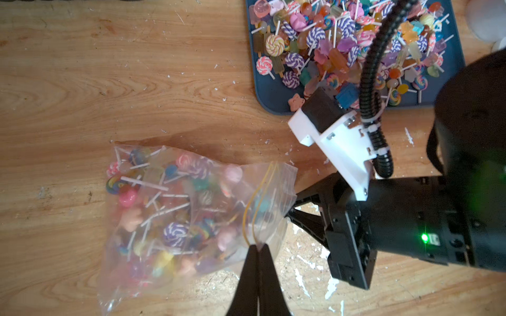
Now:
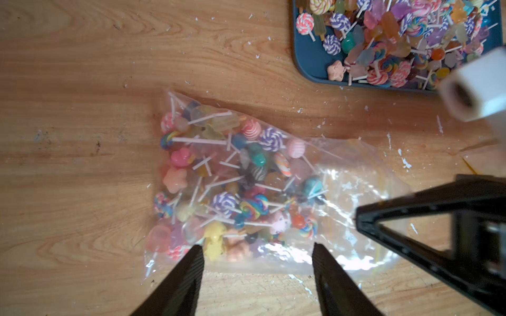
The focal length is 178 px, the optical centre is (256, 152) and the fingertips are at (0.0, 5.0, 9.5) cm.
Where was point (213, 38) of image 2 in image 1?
[184, 90]
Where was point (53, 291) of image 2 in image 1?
out of view
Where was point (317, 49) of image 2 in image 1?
[277, 86]
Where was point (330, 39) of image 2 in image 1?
[289, 75]
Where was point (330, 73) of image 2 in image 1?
[290, 105]
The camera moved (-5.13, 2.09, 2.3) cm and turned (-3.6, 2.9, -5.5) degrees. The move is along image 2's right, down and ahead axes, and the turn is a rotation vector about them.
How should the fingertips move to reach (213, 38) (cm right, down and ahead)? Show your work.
Same point in image 1: (184, 90)
Lens distortion: small
Corrected for the turn = (184, 90) rotated by (3.6, -2.9, 5.5) degrees = (178, 68)
Disparity in x = 178 - 213 = -35 px
Pixels from centre = 178 - 256 = -78 px
Depth = (focal length · move right - pixels from centre · move ahead) / disparity = (178 · (-5.13) - (-78) · 2.3) / (-35) = (-913.14 - (-179.4)) / (-35) = -733.74 / (-35) = 21.0 cm
Right of the camera ≈ -5.0 cm
Down from the camera ≈ -12.7 cm
From the fingertips = (right, down, depth) - fingertips = (-5.0, -12.7, 21.0) - (0.0, 5.0, 9.5) = (-5.0, -17.7, 11.5) cm
Would the fingertips close on that exact spot? no
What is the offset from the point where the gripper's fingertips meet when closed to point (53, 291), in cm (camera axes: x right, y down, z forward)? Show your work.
Same point in image 1: out of view, so can't triangulate
Estimated depth ≈ 16.6 cm
Right of the camera ≈ -19.0 cm
Down from the camera ≈ 12.2 cm
From the fingertips = (right, down, depth) - fingertips = (-19.0, 12.2, 16.6) - (0.0, 5.0, 9.5) = (-19.0, 7.2, 7.1) cm
Would the fingertips close on that exact spot? no
